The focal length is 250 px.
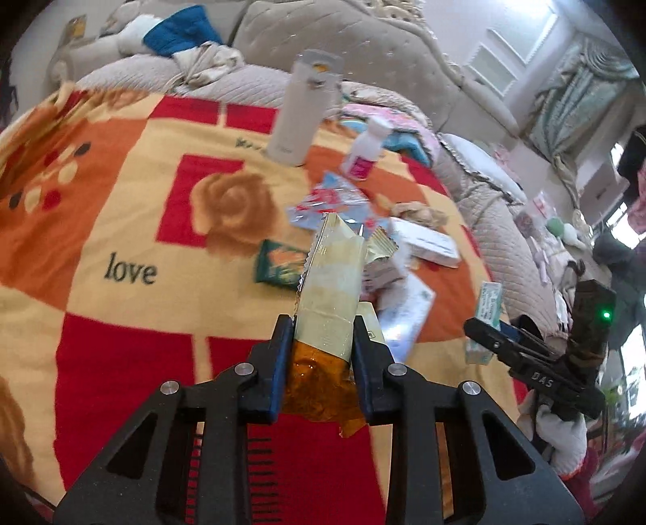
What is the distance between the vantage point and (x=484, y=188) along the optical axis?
1127mm

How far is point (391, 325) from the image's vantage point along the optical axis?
226 mm

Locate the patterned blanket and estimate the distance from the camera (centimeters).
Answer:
(120, 343), 14.1 centimeters

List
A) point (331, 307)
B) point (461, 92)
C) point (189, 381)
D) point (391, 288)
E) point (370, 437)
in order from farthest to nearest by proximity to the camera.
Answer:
point (461, 92)
point (391, 288)
point (370, 437)
point (189, 381)
point (331, 307)

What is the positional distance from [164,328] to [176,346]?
18mm

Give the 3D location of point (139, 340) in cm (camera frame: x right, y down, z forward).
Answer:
(-14.1, 6.0, 15.0)

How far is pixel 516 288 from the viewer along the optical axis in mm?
780

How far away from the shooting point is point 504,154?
1322mm

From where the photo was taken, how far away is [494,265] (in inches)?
35.78

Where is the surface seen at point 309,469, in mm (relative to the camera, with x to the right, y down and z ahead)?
(-8, 156, 141)

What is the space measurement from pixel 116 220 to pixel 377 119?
0.371 metres

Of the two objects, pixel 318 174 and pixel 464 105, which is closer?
pixel 318 174

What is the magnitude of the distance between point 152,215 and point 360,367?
9.68 inches

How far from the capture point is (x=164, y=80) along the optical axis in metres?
0.696

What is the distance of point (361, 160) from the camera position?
365 mm

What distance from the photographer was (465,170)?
48.31 inches

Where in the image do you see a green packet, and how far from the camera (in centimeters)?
(279, 266), 22.3 centimeters

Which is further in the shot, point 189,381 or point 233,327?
point 233,327

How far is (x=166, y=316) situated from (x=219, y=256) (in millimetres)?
77
